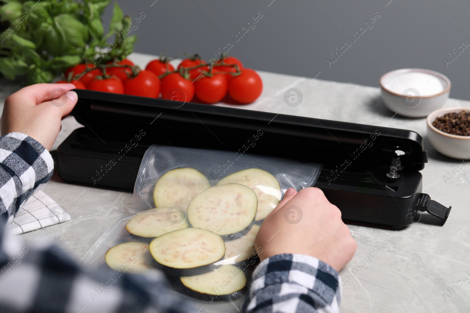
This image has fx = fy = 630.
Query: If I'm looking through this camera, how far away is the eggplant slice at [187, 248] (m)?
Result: 0.530 meters from the camera.
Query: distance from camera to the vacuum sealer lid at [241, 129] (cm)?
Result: Roughly 60.0 centimeters.
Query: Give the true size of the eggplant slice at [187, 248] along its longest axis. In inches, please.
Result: 2.5 inches, roughly.
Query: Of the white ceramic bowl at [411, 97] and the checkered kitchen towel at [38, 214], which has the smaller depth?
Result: The checkered kitchen towel is closer to the camera.
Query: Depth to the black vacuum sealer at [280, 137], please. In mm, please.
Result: Approximately 599 millimeters.
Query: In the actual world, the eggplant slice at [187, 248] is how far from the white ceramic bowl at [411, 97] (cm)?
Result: I'd say 36.5 centimeters.
